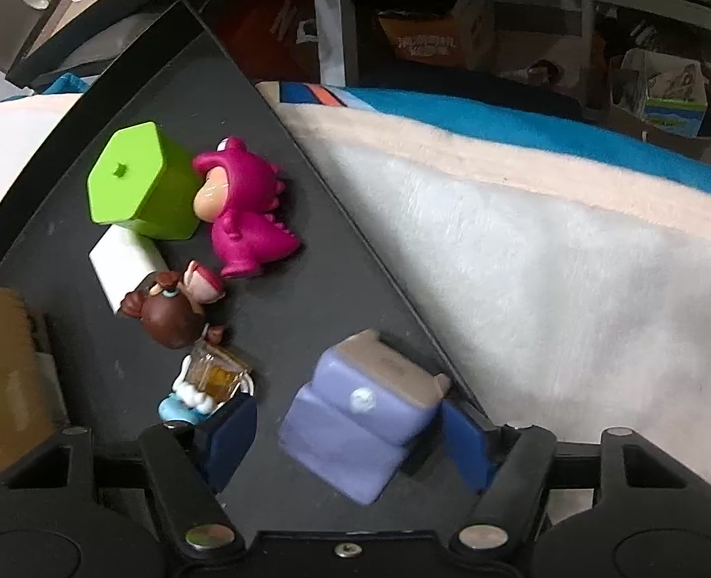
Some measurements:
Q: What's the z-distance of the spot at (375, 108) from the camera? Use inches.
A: 8.8
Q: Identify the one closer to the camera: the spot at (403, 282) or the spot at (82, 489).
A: spot at (82, 489)
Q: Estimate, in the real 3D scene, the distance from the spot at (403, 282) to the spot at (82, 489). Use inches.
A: 6.1
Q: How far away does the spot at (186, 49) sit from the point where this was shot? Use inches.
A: 11.4
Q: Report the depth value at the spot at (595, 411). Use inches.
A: 6.2
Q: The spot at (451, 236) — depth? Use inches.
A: 7.6
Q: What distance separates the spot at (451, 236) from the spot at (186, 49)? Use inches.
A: 9.5
